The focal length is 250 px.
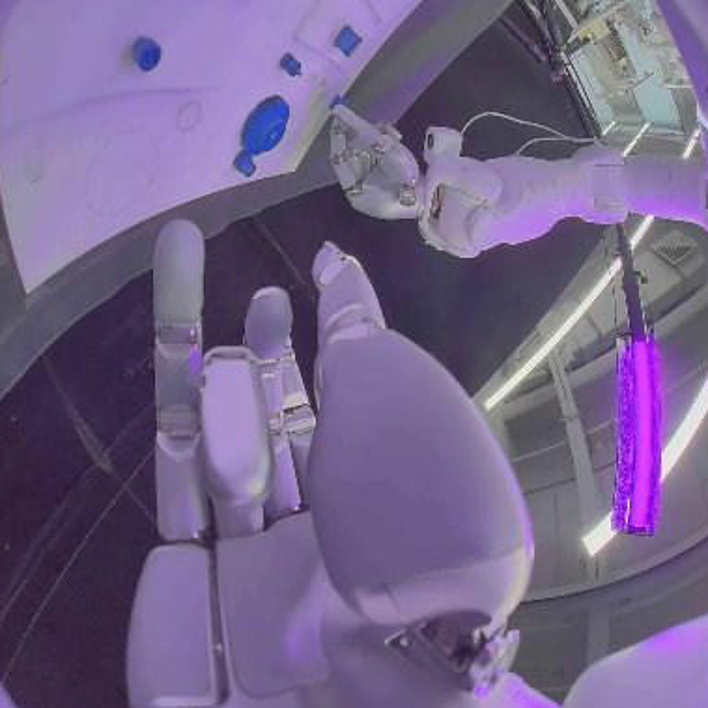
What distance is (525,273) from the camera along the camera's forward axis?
1.09m

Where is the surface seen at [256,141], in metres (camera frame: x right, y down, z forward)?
(-0.100, -0.179, 0.216)

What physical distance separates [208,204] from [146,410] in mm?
545

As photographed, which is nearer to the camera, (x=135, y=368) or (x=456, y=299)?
(x=135, y=368)

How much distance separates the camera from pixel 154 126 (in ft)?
0.38

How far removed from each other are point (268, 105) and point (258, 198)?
18.3 centimetres

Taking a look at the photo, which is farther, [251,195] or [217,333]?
[217,333]

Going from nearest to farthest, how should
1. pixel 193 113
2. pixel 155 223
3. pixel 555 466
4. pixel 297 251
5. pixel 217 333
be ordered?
1. pixel 193 113
2. pixel 155 223
3. pixel 217 333
4. pixel 297 251
5. pixel 555 466

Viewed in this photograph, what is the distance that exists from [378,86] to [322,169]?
0.19m

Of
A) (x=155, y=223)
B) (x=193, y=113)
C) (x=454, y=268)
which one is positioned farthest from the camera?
(x=454, y=268)

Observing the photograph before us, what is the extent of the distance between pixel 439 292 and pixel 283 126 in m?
1.03

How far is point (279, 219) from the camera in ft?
2.79

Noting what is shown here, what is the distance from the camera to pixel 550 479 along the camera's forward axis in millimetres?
2029

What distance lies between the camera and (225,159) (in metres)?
0.22

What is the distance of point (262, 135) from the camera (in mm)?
213

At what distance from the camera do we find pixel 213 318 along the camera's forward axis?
0.70m

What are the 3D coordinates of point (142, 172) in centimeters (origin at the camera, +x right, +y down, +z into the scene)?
(-16.4, -11.5, 13.5)

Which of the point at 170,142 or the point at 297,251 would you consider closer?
the point at 170,142

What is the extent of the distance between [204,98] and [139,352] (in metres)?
0.64

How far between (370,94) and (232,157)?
11.22 inches

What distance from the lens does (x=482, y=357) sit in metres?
1.24

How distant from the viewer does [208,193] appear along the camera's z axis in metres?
0.24

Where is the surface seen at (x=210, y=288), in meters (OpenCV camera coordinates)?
(-0.446, -0.165, 0.697)
